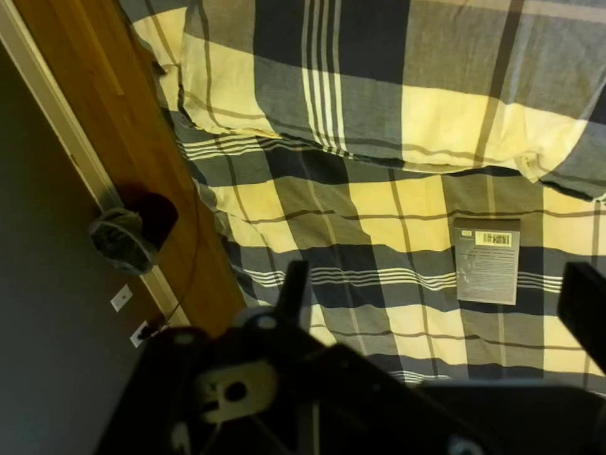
Of the checkered pillow seen at 455,76 and the small grey box seen at 487,263, nearest the camera position is the checkered pillow.
The estimated depth of point 137,124 from the camera is 2.01 m.
Comparing how far point 565,279 and point 509,210 are from the camera, the nearer is point 565,279.
Point 512,422 lies at roughly 0.08 m from the camera.
Relative to the camera, point 480,193 sits at a depth of 0.72 m.
The direct distance between the checkered pillow seen at 455,76 and the small grey box seen at 487,263 works out to 0.49 m.
In this image, the depth of point 269,152 is roughly 0.83 m.
Point 524,224 is at a depth of 0.74 m.
